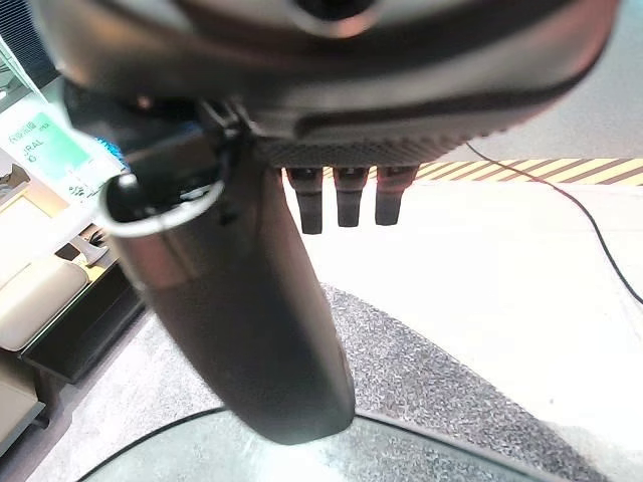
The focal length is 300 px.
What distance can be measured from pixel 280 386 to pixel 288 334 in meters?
0.012

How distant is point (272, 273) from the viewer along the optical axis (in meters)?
0.061

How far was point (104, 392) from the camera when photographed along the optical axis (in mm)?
902

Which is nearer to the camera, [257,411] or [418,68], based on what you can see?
[418,68]

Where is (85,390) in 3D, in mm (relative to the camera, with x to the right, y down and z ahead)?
(-741, 440, 963)

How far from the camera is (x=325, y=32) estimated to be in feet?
0.139

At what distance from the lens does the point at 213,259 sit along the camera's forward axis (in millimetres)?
54

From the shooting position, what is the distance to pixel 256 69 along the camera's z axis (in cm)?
4.5

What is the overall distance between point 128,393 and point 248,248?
3.316 ft

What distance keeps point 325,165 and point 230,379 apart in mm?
50

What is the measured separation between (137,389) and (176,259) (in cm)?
98.1

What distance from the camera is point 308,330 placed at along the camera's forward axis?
0.069 meters

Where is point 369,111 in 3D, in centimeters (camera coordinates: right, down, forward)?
(0.8, -2.3, 5.0)

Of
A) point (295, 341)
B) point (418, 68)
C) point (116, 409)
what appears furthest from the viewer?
point (116, 409)

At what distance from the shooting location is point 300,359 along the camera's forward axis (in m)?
0.069

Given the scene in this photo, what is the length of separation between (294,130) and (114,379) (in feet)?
3.757

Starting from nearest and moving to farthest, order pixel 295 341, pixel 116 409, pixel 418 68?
pixel 418 68, pixel 295 341, pixel 116 409

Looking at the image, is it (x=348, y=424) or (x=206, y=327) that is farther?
(x=348, y=424)

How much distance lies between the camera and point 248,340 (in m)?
0.061

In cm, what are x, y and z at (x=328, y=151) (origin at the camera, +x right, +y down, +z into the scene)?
(0.1, -2.0, 6.1)

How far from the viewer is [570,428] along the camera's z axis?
287 mm

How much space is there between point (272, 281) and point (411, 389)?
399 mm

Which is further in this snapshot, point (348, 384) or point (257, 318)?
point (348, 384)
